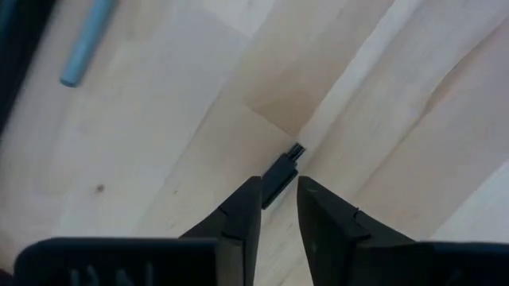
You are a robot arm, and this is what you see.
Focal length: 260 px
Is the closest approach of the TCP's axis to the grey pen @ (101, 11) within 0.05 m? (yes/no) -> no
Is the grey pen @ (101, 11) beyond where the jaws end up after a 0.08 m advance along their pointing direction? (yes/no) -> no
